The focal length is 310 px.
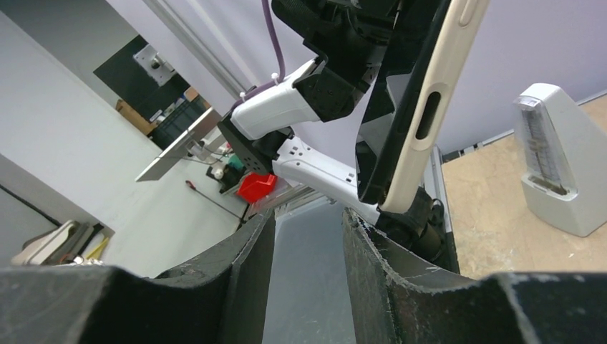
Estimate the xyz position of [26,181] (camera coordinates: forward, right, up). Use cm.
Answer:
(205.2, -189.3, -3.6)

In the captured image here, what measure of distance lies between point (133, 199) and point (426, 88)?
9.110ft

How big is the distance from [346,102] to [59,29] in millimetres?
3225

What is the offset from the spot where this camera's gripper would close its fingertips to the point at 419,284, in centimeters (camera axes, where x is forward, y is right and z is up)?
(-8.4, 2.5, 0.4)

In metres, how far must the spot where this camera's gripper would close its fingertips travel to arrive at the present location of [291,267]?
0.672

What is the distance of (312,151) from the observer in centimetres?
51.3

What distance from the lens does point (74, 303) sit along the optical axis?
1.25 inches

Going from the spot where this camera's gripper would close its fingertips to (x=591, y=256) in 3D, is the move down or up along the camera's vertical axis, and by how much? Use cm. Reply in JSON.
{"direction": "down", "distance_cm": 7.4}

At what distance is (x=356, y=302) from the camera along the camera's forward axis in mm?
104

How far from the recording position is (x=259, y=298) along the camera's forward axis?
0.109m

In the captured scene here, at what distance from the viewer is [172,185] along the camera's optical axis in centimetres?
278.8

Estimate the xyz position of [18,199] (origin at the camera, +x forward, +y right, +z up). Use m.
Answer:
(2.144, -2.027, -0.162)

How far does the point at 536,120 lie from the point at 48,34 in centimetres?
333.0

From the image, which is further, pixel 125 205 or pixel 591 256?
pixel 125 205

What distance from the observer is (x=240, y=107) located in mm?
452

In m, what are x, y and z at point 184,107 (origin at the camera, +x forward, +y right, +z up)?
(3.116, -1.258, 0.688)

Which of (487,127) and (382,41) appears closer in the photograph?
(382,41)

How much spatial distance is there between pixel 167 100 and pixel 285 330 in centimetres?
86.8

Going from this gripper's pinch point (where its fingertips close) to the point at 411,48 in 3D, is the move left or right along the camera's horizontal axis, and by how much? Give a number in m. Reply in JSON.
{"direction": "right", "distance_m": 0.050}

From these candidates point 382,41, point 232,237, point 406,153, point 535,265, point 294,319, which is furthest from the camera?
point 294,319

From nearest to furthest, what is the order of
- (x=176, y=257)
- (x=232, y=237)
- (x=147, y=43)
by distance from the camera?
(x=232, y=237), (x=147, y=43), (x=176, y=257)

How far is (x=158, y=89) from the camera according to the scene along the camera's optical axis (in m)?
1.073

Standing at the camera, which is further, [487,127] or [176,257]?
[176,257]

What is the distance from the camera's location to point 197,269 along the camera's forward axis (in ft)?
0.248

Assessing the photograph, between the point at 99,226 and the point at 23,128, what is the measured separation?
0.808 metres

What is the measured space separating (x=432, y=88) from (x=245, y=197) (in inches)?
53.60

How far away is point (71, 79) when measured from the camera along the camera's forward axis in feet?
8.062
